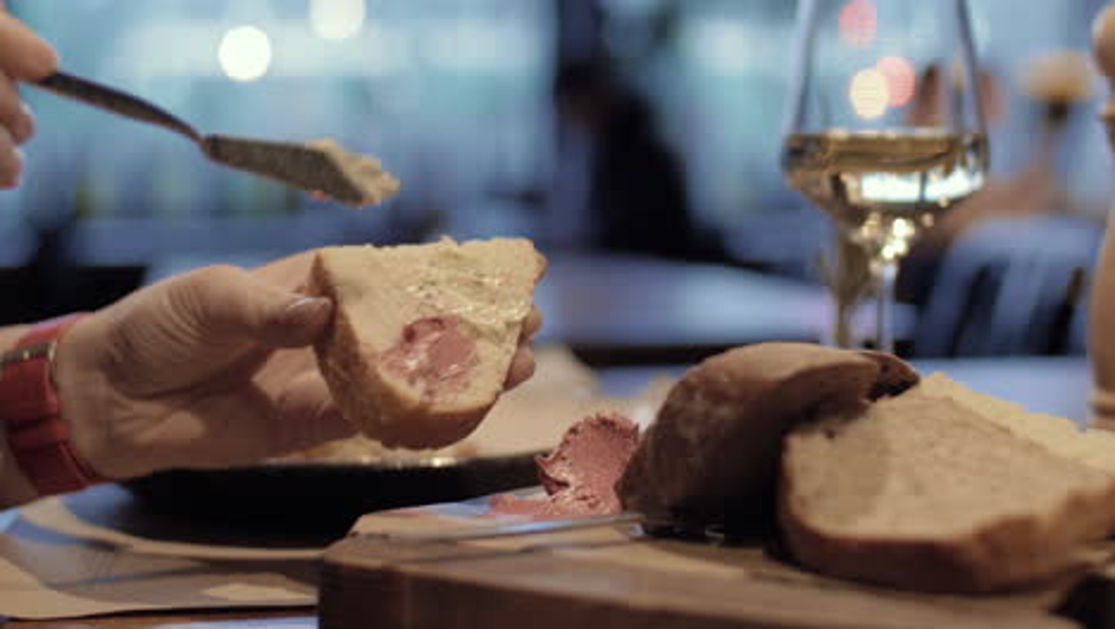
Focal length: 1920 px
Which object has the greater depth, the loaf of bread at pixel (742, 430) or the knife at pixel (251, 153)?
(A) the knife (B) the loaf of bread
A
